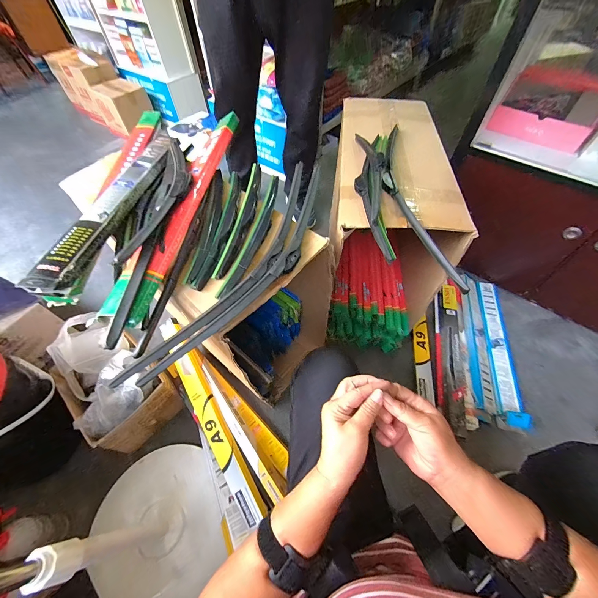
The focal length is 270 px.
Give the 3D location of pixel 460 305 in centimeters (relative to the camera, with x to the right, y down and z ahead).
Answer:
(60.5, 2.4, 100.3)

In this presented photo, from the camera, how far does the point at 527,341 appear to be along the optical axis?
0.953 meters

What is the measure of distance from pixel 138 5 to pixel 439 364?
2433mm

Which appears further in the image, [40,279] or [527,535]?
[40,279]

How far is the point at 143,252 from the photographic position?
454 millimetres

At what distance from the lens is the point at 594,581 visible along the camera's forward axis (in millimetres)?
242

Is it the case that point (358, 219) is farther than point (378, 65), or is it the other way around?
point (378, 65)

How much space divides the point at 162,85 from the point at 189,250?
1978mm

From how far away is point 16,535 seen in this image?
23.63 inches

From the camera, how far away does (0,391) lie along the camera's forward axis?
603mm

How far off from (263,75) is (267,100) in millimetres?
95

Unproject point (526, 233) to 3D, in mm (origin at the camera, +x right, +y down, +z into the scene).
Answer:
(841, -244, 990)

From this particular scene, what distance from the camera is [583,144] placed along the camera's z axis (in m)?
0.783

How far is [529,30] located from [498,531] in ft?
3.346

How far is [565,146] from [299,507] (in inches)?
47.14

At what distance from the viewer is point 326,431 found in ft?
1.023

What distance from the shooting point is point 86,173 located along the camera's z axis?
26.87 inches

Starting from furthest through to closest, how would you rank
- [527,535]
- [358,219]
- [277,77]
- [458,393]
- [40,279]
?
[277,77] → [458,393] → [358,219] → [40,279] → [527,535]

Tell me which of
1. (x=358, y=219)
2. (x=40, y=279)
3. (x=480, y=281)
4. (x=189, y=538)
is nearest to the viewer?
(x=40, y=279)

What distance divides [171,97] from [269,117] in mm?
922

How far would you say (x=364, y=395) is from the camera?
1.056ft

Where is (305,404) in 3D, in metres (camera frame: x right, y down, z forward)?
(0.010, 0.174, 0.441)

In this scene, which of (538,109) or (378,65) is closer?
(538,109)
